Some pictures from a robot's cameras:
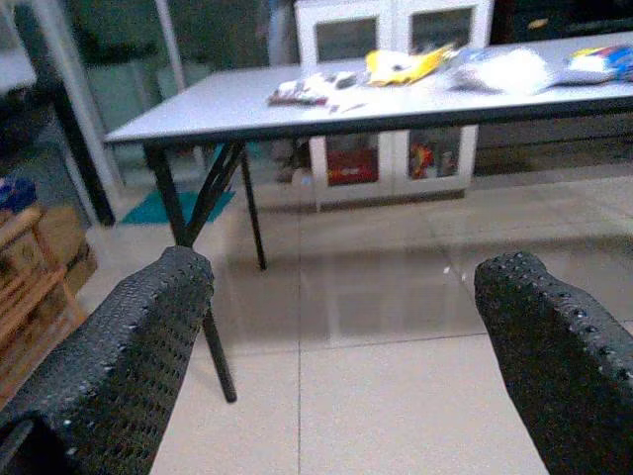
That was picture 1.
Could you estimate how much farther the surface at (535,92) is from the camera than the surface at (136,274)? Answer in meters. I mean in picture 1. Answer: approx. 0.562 m
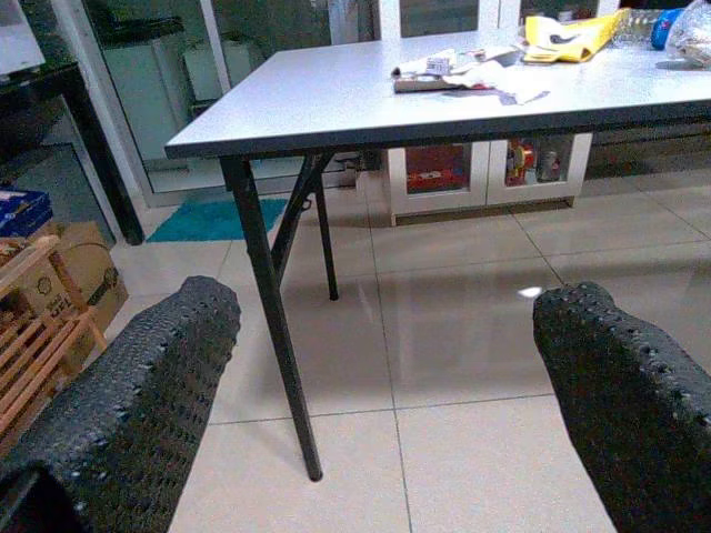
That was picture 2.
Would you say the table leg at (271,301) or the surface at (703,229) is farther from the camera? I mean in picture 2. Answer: the surface at (703,229)
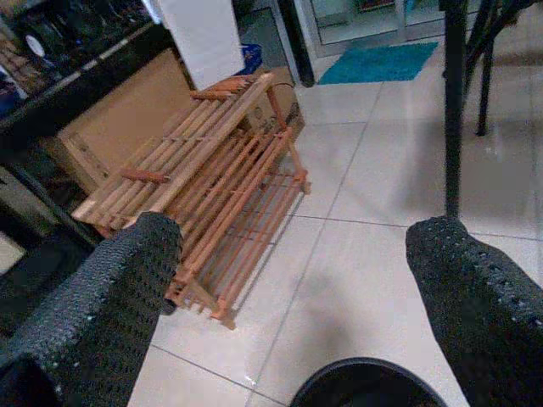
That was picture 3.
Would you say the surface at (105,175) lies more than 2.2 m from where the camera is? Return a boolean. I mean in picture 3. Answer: false
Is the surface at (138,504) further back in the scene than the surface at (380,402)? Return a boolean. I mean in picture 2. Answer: false
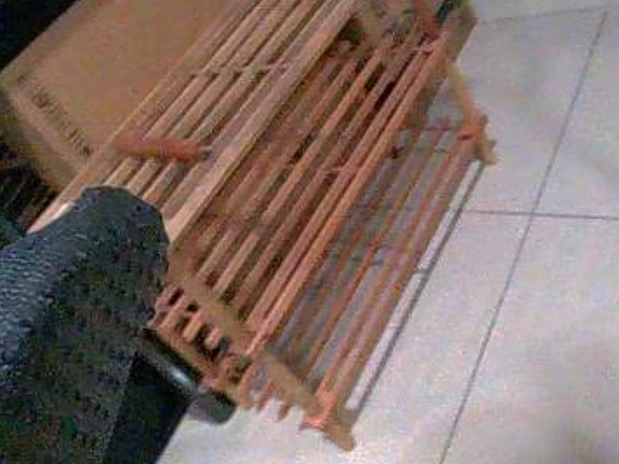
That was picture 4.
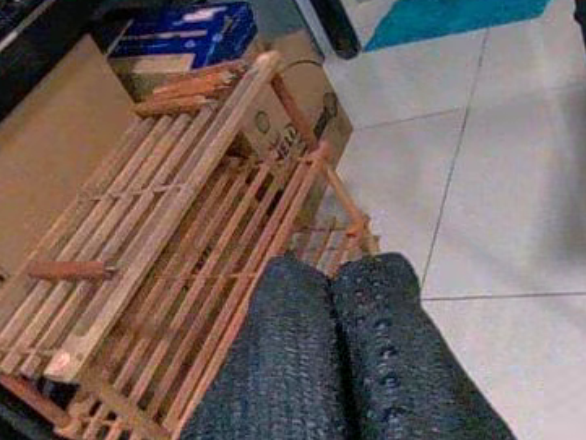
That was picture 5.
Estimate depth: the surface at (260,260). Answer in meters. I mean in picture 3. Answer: approx. 1.088 m
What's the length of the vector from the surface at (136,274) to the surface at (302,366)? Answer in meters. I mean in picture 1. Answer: approx. 1.085 m
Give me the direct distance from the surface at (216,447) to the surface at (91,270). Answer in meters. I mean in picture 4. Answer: approx. 1.102 m
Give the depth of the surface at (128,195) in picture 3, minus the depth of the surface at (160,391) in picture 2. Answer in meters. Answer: 0.729 m
